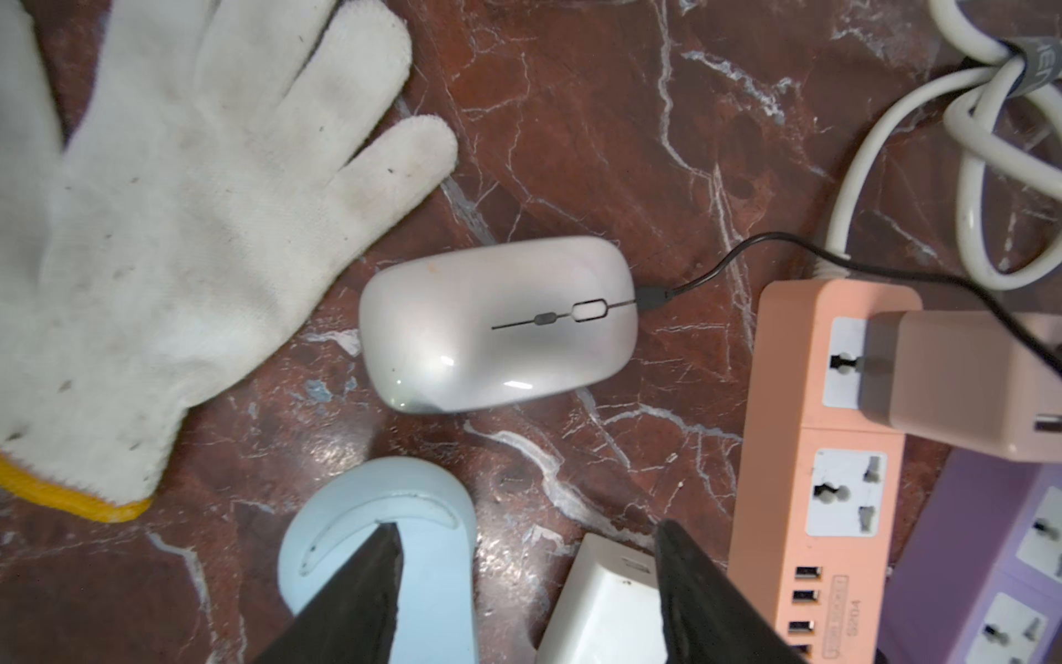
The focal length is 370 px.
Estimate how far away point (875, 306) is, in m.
0.15
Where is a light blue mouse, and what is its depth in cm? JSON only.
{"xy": [426, 574], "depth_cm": 12.4}
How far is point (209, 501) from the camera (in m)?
0.15
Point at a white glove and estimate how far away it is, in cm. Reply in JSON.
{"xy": [173, 229], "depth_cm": 13.4}
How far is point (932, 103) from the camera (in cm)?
18.0
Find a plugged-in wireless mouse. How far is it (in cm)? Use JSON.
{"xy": [495, 323], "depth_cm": 13.6}
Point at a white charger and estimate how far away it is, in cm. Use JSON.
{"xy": [603, 603], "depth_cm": 14.7}
